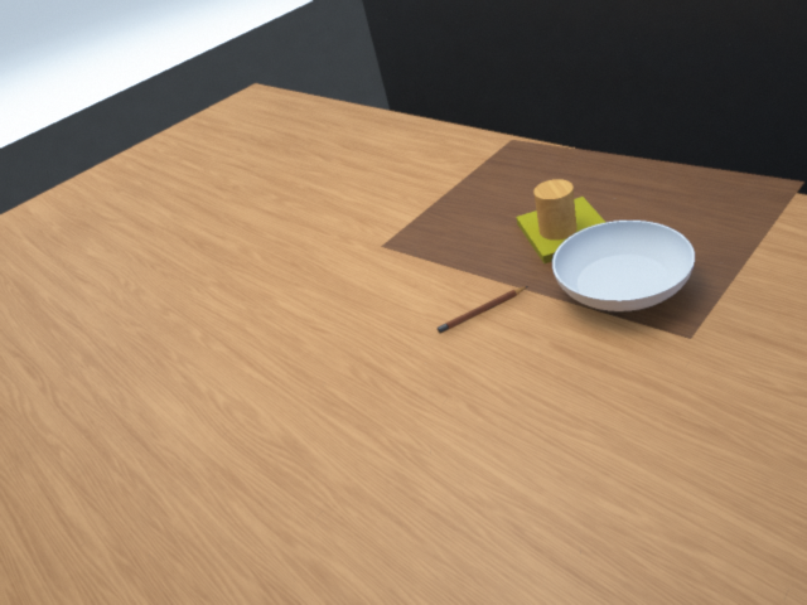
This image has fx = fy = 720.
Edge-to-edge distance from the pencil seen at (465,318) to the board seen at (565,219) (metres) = 0.045 m
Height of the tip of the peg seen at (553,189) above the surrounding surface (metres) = 0.053 m
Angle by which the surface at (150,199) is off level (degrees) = 0°
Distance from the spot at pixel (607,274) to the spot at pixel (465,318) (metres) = 0.151 m
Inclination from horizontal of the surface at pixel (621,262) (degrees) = 0°
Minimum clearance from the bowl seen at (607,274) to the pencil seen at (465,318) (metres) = 0.037 m
